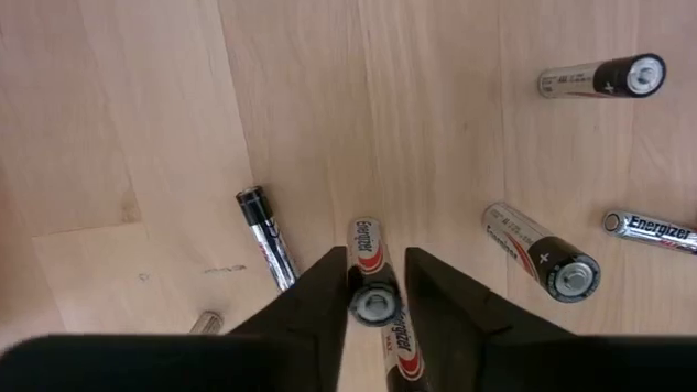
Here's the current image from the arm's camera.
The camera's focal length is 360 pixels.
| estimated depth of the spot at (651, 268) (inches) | 5.5 |
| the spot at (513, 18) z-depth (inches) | 4.7 |
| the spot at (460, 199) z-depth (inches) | 5.3 |
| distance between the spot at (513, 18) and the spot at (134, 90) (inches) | 5.2 |
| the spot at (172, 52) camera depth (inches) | 4.8 |
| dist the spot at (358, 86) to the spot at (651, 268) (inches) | 5.3 |
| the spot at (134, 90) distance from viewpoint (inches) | 4.9 |
